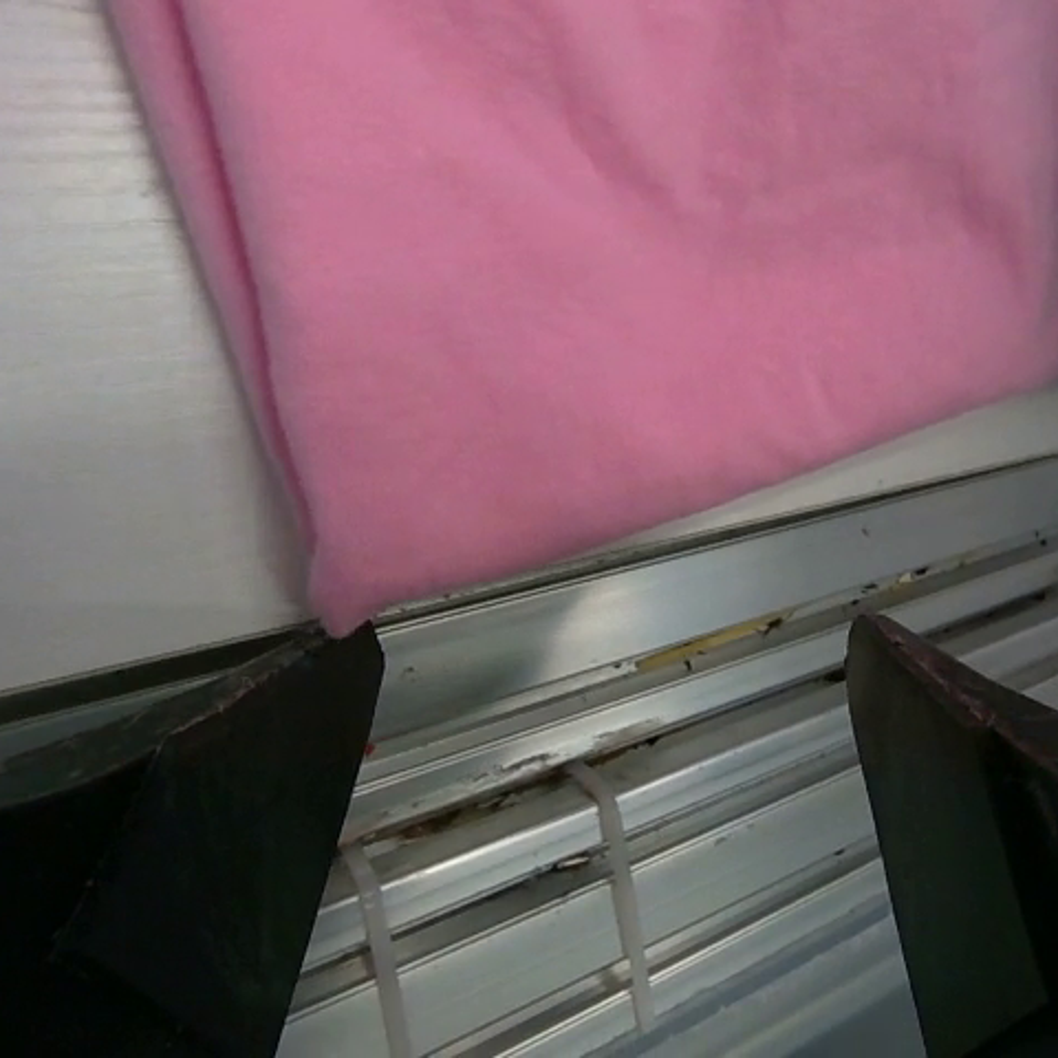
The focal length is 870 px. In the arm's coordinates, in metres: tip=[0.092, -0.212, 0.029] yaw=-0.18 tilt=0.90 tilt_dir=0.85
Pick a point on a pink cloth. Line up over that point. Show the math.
Pink cloth: pixel (569, 274)
Spot straight below the gripper: (536, 604)
Error right in the picture ~ -0.006 m, after correcting for the viewing angle (in raw pixels, the point is right of the landing spot)
Error up in the picture ~ 0.059 m
Picture right, in the arm's axes = (cos(yaw), sin(yaw)) = (cos(-0.18), sin(-0.18)) = (0.984, -0.179)
Picture up, in the arm's axes = (-sin(yaw), cos(yaw)) = (0.179, 0.984)
Move = error right * picture right + error up * picture up = -0.006 * (0.984, -0.179) + 0.059 * (0.179, 0.984) = (0.005, 0.059) m
Goal = tip + move = (0.092, -0.212) + (0.005, 0.059) = (0.097, -0.153) m
Distance to move = sqrt(0.005**2 + 0.059**2) = 0.059 m
Lined up already (within 0.02 m)? 0.059 >= 0.02, so no
